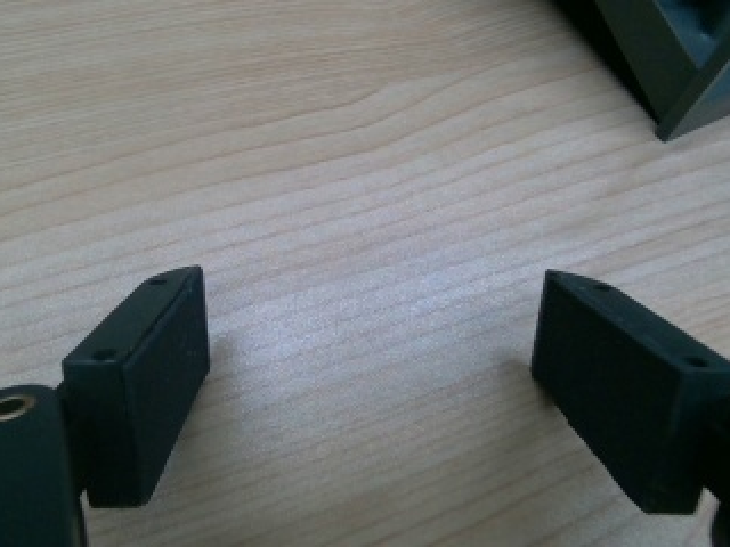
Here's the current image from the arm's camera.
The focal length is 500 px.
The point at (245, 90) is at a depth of 148 millimetres.
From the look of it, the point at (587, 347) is 77 millimetres from the camera.
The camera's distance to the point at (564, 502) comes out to 101 millimetres.
